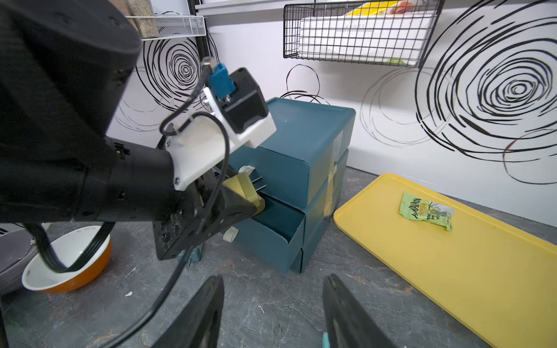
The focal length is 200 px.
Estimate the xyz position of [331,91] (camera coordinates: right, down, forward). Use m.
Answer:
(0.180, -0.235, 0.596)

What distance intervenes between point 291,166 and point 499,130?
20.08 inches

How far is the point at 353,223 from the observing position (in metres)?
0.435

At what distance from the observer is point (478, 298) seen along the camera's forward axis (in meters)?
0.308

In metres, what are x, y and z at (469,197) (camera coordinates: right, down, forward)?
(0.508, 0.058, 0.500)

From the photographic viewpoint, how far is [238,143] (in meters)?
0.149

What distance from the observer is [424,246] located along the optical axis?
0.384 m

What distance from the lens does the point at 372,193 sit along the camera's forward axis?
50.8cm

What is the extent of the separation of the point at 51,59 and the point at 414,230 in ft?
1.759

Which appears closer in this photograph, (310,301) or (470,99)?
(310,301)

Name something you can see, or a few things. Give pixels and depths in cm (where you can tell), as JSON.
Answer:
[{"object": "yellow plug", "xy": [241, 188]}, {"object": "drawer", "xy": [301, 141], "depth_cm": 27.0}]

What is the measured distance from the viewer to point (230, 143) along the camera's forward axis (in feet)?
0.473

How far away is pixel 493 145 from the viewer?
438mm

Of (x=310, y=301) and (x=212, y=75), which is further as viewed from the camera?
(x=310, y=301)

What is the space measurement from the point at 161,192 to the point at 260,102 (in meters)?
0.096

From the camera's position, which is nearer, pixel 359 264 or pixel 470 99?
pixel 359 264

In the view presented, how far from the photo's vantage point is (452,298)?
311 mm

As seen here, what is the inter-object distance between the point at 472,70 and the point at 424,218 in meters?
0.310
